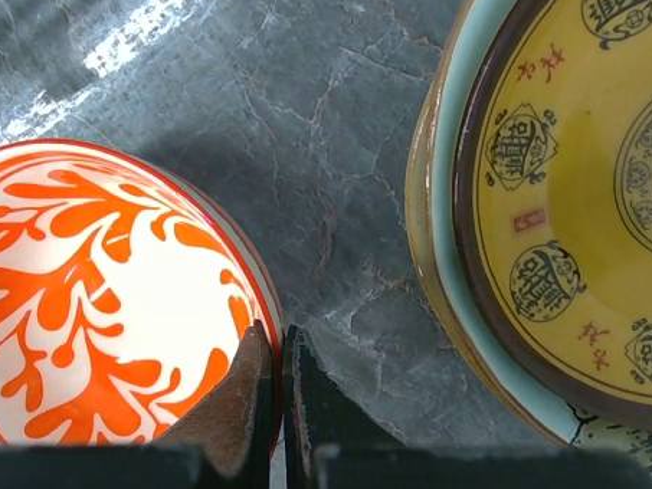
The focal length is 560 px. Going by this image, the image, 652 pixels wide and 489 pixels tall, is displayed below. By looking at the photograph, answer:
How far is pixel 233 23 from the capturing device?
176 millimetres

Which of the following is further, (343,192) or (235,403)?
(343,192)

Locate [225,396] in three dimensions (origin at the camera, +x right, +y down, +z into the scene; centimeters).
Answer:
(-1.8, 2.7, 9.6)

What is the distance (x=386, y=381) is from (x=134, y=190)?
11.3 centimetres

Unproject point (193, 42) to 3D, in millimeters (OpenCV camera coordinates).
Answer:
(-42, -64, 179)

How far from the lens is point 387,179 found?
7.39 inches

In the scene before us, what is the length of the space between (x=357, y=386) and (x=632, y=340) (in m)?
0.092

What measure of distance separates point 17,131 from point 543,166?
0.559 ft

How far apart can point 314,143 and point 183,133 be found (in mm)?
44

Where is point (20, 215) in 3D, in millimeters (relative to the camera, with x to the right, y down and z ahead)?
(-91, -9, 161)

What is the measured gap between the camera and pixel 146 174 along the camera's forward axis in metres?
0.132

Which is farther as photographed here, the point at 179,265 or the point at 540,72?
the point at 179,265

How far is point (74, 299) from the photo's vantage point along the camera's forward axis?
18.0 cm

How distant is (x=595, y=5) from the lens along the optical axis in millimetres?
143

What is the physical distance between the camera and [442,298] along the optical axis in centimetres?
16.2

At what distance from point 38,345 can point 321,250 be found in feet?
0.323

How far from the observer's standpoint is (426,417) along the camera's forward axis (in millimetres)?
212

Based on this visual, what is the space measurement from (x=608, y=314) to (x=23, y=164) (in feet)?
0.554

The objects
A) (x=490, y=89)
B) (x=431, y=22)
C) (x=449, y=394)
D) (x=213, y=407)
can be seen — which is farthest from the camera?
(x=449, y=394)

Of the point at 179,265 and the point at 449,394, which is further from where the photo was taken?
the point at 449,394

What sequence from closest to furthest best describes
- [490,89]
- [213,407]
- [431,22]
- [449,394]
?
[213,407]
[490,89]
[431,22]
[449,394]

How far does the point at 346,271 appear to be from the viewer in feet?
0.648

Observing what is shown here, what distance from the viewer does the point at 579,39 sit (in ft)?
0.480
